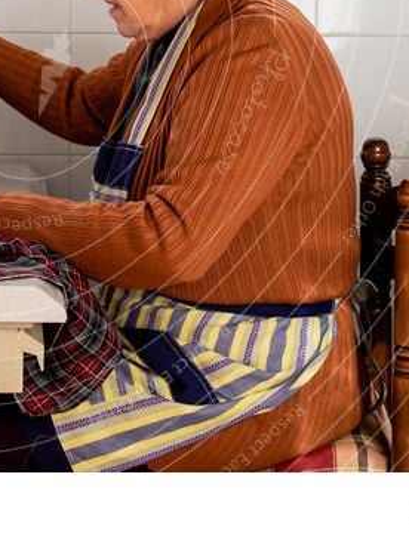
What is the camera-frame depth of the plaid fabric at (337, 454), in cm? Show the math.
Edges: (275, 469), (389, 468)
Physical span across the view ≈ 13.9 cm
Span in pixels = √((389 - 275)² + (469 - 468)²) = 114 px
Focal length ≈ 1360 px
Depth = focal length · physical span / span in pixels = 1360 · 13.9 / 114 = 165.8 cm
